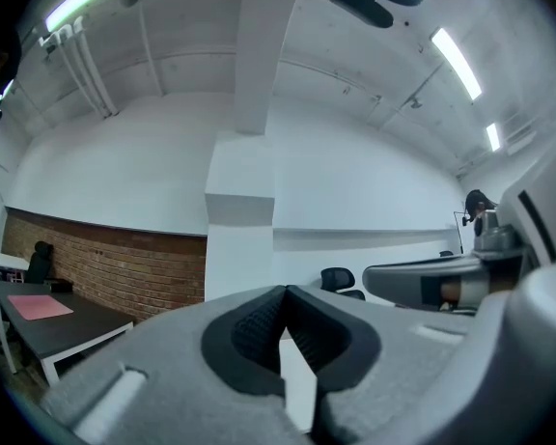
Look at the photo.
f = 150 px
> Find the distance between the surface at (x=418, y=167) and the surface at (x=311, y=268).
Roughly 255.1 centimeters
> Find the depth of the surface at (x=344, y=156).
Roughly 133.4 centimeters
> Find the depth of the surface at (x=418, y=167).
Roughly 175.2 centimeters
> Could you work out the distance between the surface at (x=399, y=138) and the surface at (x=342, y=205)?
Roughly 211.4 centimeters
